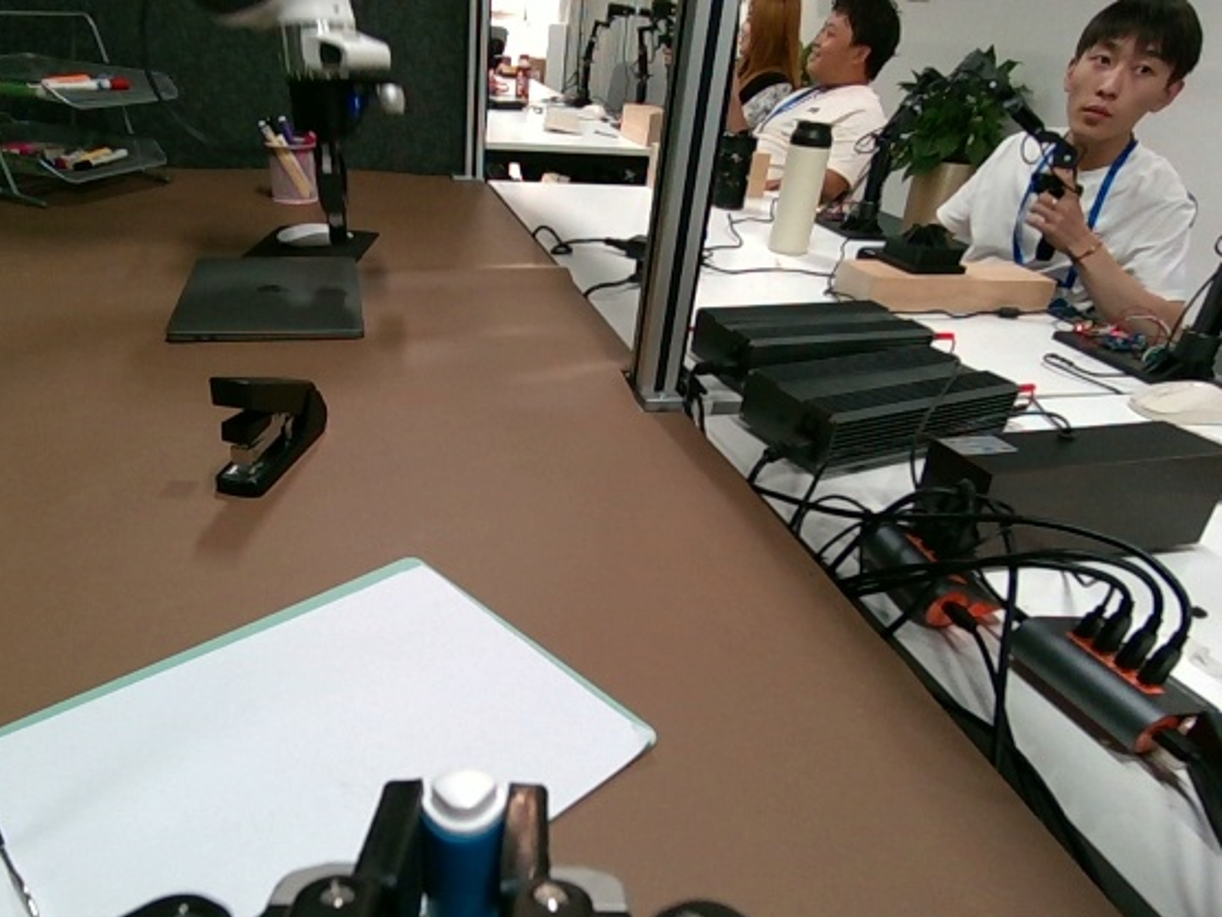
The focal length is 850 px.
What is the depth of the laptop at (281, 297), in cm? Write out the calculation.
Real size: about 21.3 cm
Edges: (177, 300), (360, 296)
Apparent size = sqrt((360 - 177)^2 + (300 - 296)^2) = 183 px
Depth = focal length * real size / apparent size = 850 * 21.3 / 183 = 98.9 cm
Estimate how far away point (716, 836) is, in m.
0.40
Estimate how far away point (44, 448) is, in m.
0.69
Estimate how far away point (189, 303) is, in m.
0.99
